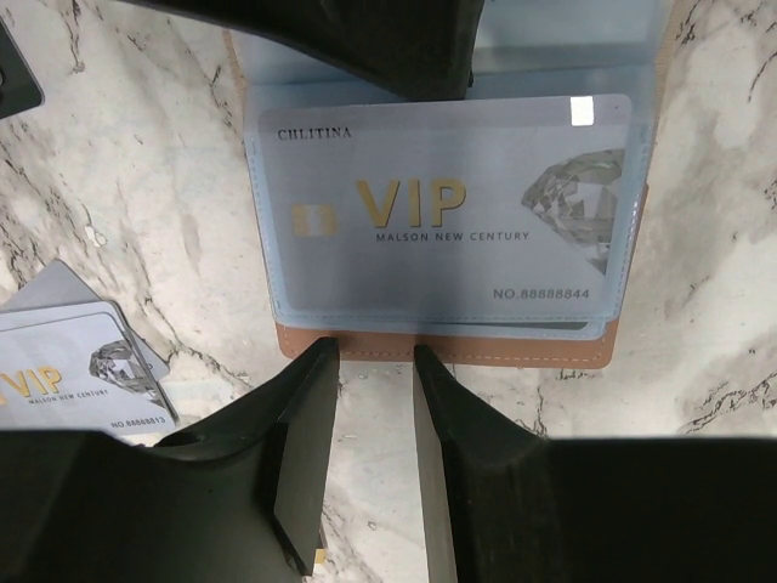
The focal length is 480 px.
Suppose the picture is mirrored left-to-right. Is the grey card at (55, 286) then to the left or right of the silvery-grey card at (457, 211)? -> Right.
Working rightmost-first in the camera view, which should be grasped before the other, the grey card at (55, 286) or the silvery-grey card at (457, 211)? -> The silvery-grey card.
